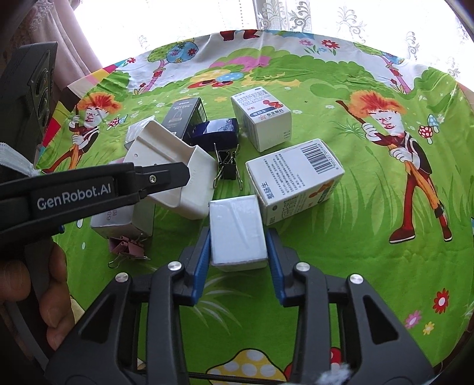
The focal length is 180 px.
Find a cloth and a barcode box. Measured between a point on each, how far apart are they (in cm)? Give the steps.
Cloth: pixel (239, 326), depth ~ 10.6 cm
Barcode box: pixel (295, 178), depth ~ 12.1 cm
Difference in the image plane ~ 11.9 cm
Depth difference = 12.1 - 10.6 = 1.5 cm
Distance = sqrt(difference in the image plane**2 + depth difference**2) = sqrt(11.9**2 + 1.5**2) = 12.0 cm
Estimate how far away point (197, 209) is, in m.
0.15
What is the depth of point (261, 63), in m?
0.32
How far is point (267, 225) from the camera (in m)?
0.15
